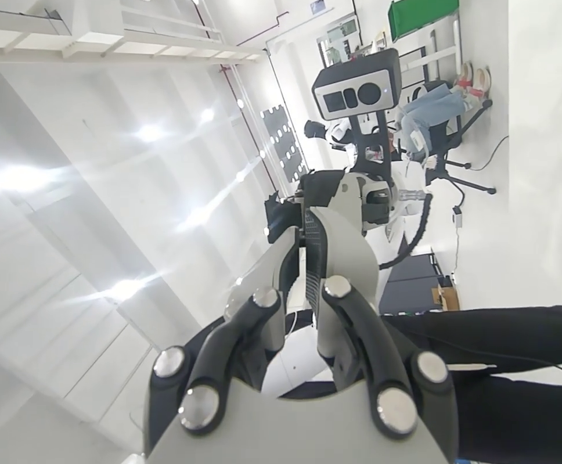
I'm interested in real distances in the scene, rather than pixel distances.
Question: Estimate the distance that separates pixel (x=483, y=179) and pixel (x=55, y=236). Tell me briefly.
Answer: They're about 5.42m apart.

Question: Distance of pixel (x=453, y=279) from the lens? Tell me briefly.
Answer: That's 3.76m.

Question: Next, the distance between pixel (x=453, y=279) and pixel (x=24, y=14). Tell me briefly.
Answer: Around 7.03m.

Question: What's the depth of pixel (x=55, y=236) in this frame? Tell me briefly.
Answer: Its depth is about 4.10m.

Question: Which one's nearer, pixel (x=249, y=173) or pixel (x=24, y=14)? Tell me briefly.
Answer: That would be pixel (x=24, y=14).

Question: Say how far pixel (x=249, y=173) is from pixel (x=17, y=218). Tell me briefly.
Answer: 4.36m

